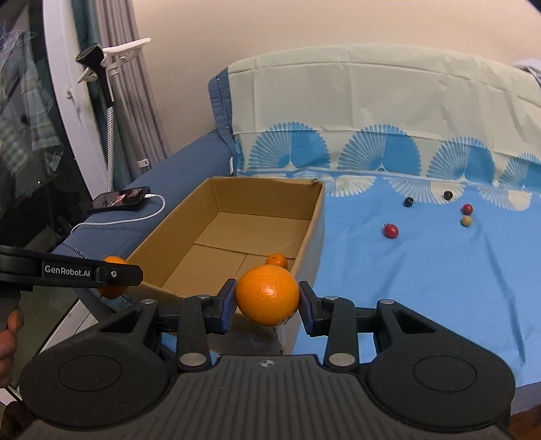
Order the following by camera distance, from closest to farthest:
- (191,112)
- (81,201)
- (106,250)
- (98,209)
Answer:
(106,250), (98,209), (191,112), (81,201)

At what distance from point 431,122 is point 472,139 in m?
0.162

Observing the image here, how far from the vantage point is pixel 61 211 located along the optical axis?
4.324 ft

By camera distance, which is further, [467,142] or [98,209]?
[467,142]

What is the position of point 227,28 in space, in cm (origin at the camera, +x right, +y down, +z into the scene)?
(-16.5, -79.1, 77.2)

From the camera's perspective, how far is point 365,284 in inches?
17.37

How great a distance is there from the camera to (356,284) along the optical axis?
445 mm

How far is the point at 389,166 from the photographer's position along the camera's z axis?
2.375ft

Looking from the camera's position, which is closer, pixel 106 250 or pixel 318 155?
pixel 106 250

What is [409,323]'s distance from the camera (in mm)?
76

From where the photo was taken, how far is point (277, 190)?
22.41 inches

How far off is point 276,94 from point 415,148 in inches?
18.66

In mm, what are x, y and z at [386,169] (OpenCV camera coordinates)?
(377, -183, 732)

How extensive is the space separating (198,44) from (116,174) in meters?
0.650

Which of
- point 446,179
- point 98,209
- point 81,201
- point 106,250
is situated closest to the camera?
point 106,250

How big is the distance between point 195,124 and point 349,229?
873mm

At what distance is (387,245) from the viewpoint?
509mm

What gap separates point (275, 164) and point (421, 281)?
59.2 centimetres

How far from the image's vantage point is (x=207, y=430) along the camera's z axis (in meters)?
0.035

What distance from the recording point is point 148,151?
3.449ft

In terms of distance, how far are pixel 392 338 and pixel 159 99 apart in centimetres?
131.3

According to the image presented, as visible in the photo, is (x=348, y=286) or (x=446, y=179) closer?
(x=348, y=286)

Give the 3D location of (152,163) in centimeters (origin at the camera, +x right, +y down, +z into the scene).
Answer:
(-54.6, -29.9, 108.4)
